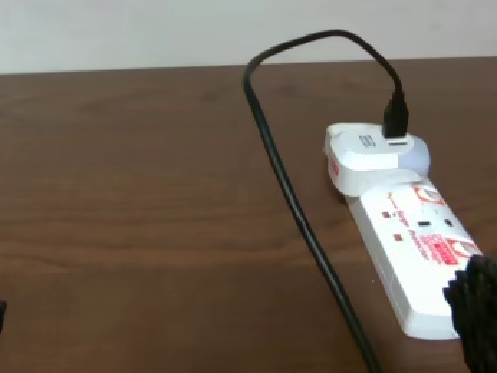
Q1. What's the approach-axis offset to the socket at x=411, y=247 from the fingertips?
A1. 0.171 m from the fingertips.

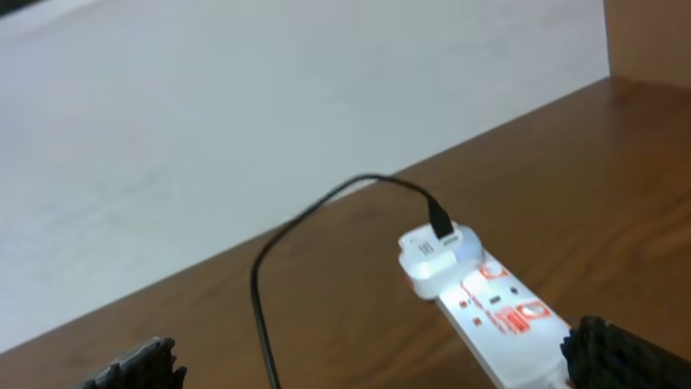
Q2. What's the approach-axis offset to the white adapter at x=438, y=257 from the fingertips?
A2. 0.215 m from the fingertips.

